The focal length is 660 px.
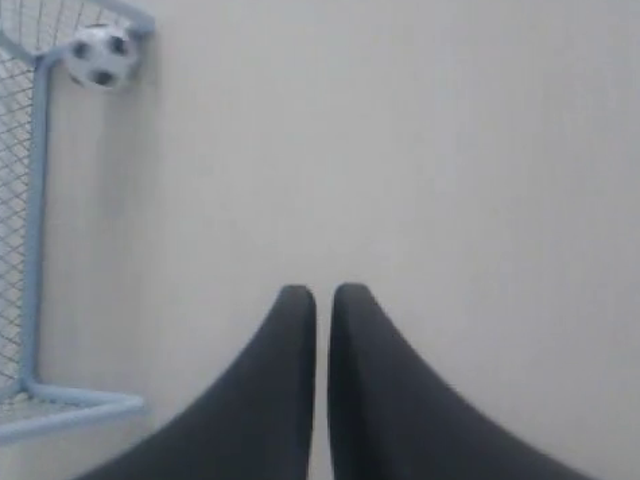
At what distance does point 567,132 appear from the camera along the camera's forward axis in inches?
9.43

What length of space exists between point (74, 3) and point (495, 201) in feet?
0.859

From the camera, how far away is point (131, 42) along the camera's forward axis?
14.06 inches

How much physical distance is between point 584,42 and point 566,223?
0.215 feet

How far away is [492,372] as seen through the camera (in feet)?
0.831

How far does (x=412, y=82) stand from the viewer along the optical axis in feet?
0.890

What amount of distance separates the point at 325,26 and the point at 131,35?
12.5cm

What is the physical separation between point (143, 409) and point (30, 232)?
13.0 centimetres

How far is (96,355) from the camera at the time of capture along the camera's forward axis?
363mm

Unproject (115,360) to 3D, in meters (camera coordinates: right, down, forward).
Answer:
(-0.107, 0.063, 0.356)

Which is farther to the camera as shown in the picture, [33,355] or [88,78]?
[33,355]

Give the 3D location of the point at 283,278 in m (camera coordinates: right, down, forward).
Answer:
(-0.016, 0.017, 0.303)

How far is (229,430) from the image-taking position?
2.77 inches

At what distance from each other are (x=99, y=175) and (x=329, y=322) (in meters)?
0.292

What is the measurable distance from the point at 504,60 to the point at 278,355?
7.79 inches

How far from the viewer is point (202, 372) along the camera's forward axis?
325 mm

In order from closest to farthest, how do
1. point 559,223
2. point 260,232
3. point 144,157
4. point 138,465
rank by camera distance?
point 138,465 < point 559,223 < point 260,232 < point 144,157

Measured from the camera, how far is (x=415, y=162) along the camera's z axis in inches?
10.65

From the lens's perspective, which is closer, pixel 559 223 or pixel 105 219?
pixel 559 223

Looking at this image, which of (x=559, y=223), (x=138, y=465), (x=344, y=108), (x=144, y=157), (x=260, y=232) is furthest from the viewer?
(x=144, y=157)

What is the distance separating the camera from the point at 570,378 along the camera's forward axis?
0.785 feet

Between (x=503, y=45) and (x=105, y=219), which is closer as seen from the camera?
(x=503, y=45)

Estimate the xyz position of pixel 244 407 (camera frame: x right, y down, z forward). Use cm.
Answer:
(-0.8, 1.9, 7.6)
